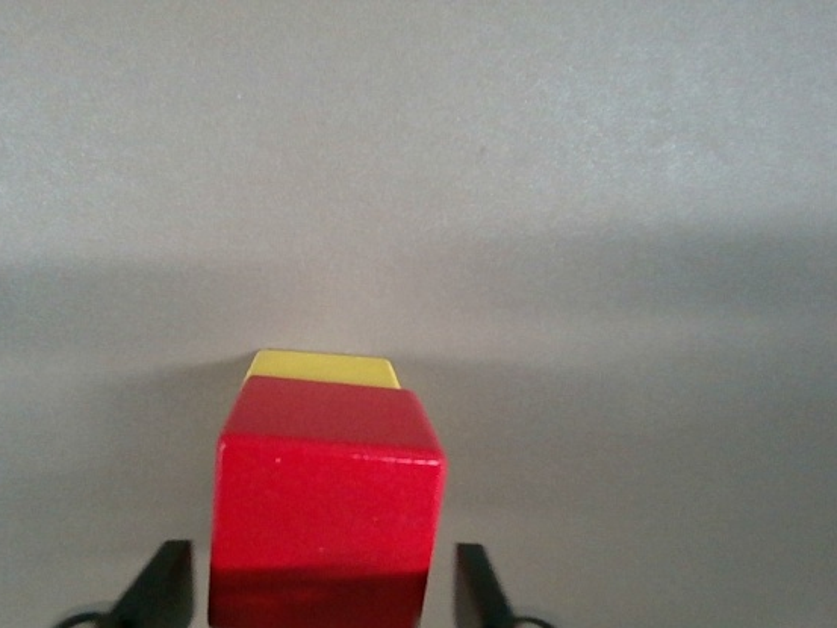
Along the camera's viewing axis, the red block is thirteen centimetres out.
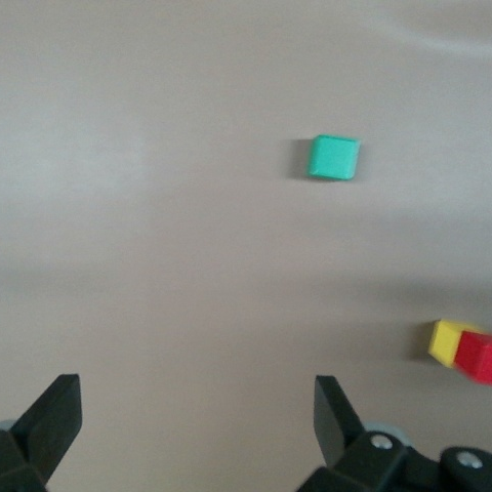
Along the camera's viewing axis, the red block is forty-six centimetres out.
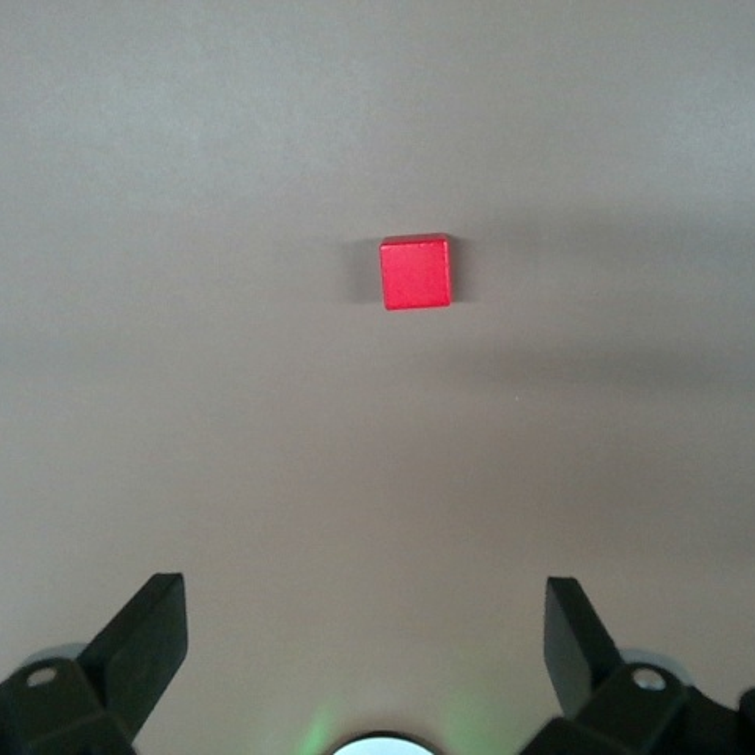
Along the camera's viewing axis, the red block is forty-four centimetres out.
